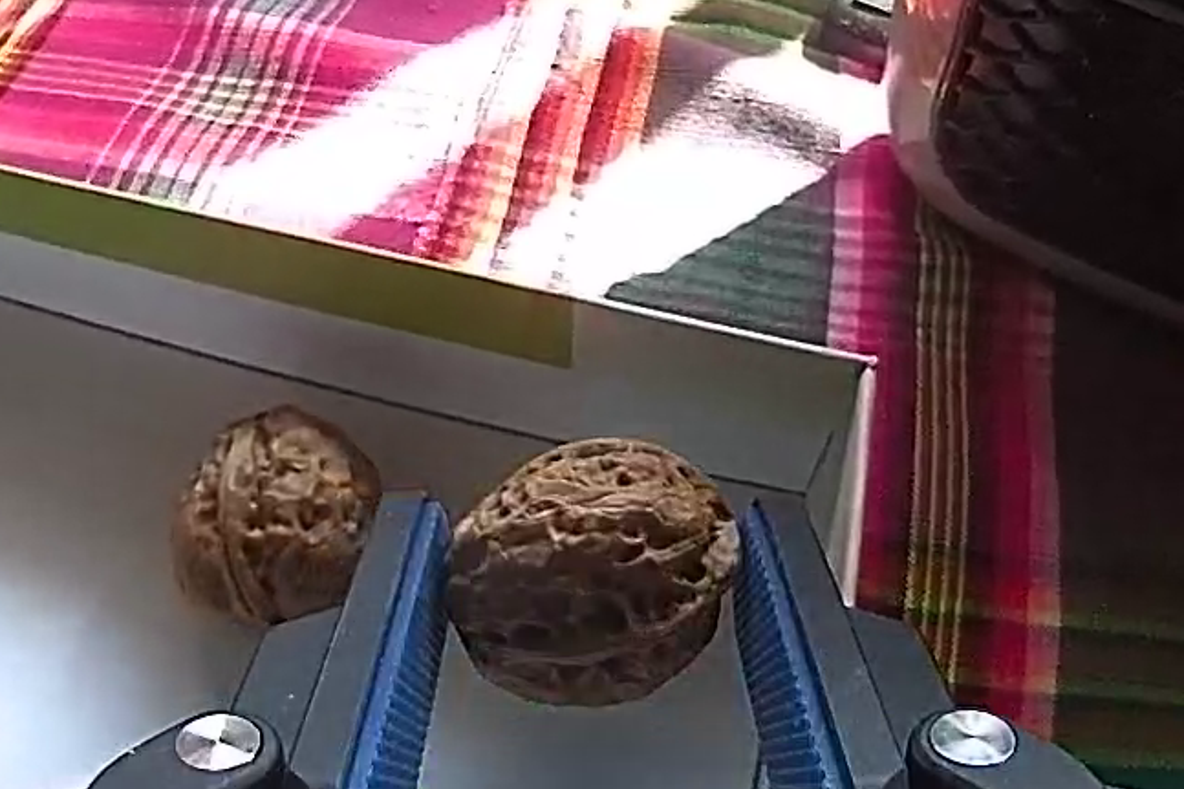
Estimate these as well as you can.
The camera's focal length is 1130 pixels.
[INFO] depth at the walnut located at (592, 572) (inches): 4.2
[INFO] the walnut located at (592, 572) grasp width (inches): 1.2
